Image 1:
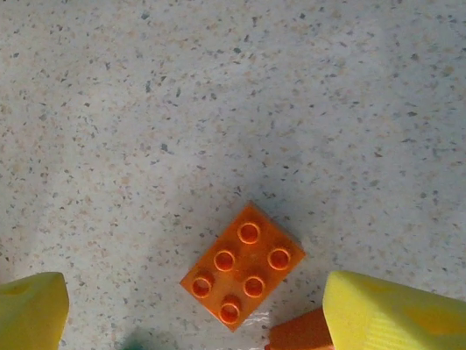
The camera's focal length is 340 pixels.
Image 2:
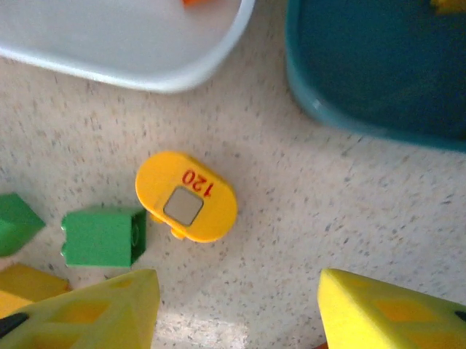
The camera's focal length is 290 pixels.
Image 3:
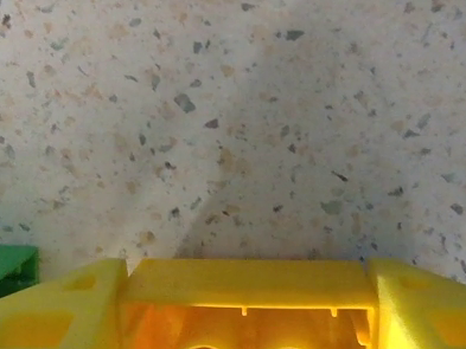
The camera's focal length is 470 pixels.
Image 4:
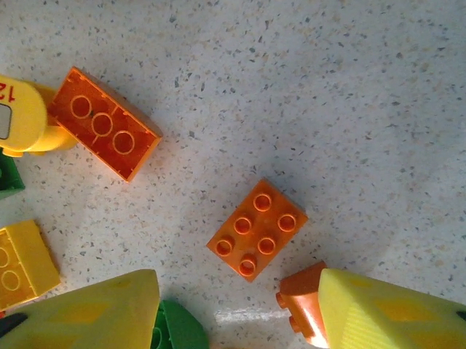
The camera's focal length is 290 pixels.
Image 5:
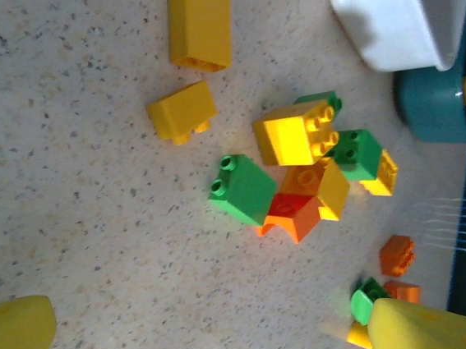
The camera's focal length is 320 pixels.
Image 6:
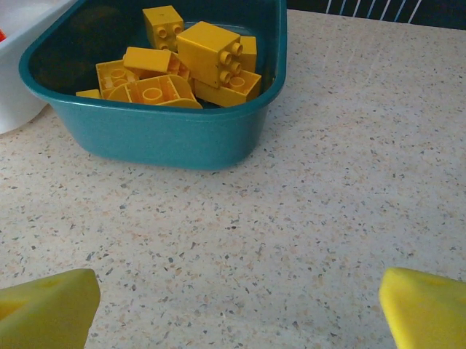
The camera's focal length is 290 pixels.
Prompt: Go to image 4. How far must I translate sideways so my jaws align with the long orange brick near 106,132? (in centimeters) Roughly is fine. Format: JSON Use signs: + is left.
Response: {"left_cm": 7}

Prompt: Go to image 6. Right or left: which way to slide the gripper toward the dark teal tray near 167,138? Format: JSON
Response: {"estimate": "left"}

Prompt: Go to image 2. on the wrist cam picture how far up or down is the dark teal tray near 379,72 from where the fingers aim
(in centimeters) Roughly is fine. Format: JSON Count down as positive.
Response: {"down_cm": -5}

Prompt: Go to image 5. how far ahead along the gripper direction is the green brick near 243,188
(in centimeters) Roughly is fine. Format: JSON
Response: {"estimate_cm": 10}

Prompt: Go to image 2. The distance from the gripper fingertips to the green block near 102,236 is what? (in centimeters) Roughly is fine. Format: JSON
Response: {"estimate_cm": 11}

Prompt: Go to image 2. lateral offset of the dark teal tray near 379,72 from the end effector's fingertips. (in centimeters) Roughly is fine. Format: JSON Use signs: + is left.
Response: {"left_cm": -10}

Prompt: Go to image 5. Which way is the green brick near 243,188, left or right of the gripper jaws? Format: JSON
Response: {"estimate": "right"}

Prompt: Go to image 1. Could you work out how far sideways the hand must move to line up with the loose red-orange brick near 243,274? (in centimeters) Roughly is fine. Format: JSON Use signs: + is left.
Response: {"left_cm": -2}

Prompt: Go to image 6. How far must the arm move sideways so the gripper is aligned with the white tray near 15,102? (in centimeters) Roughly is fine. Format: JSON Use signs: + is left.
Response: {"left_cm": 16}

